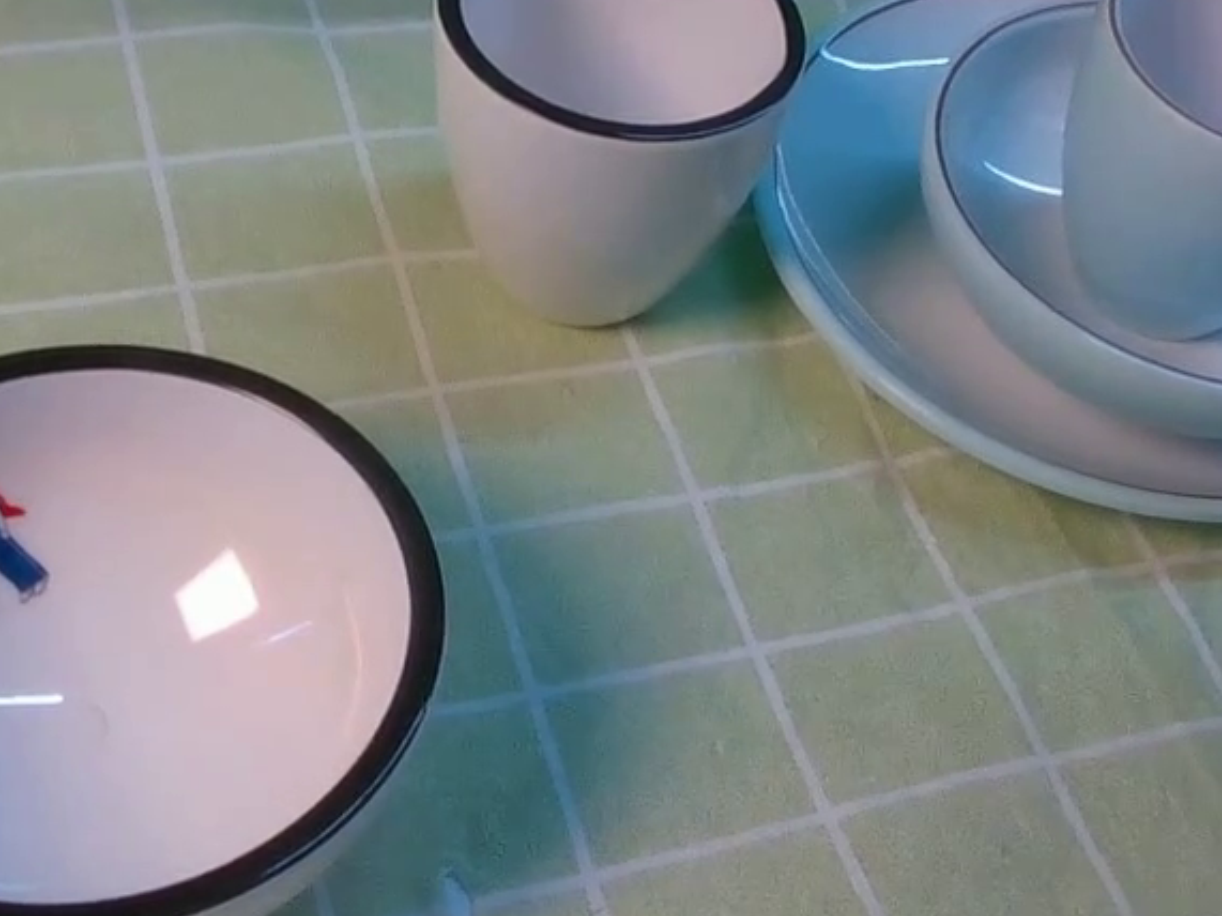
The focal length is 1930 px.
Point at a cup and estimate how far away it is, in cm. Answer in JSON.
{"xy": [621, 37], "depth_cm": 43.6}
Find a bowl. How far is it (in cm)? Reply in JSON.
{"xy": [80, 615], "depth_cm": 36.4}
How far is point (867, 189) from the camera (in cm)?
48.1
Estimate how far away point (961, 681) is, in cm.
40.3
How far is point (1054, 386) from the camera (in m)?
0.444
